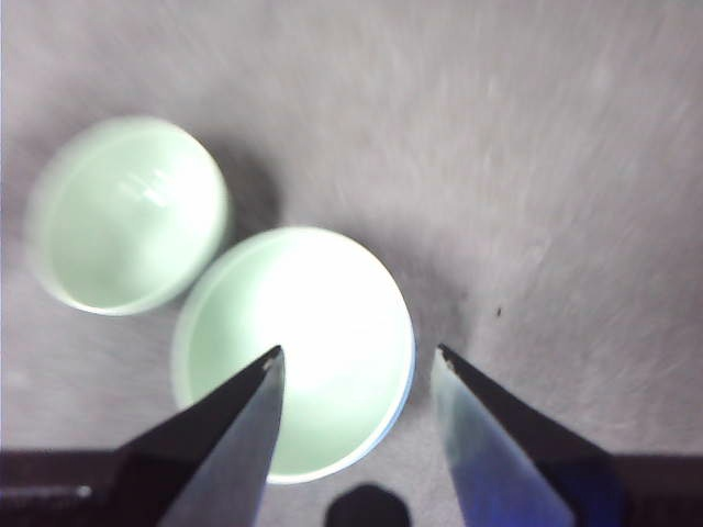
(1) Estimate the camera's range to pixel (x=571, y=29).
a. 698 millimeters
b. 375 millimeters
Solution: b
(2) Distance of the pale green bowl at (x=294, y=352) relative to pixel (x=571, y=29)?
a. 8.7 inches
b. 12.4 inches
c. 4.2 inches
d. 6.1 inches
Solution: b
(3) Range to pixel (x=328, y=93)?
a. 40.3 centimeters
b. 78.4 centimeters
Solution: a
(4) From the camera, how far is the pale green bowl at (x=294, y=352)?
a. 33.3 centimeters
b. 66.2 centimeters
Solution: a
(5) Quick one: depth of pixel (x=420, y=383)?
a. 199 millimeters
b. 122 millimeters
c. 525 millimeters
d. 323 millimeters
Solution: d
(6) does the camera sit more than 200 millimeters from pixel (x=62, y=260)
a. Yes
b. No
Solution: a
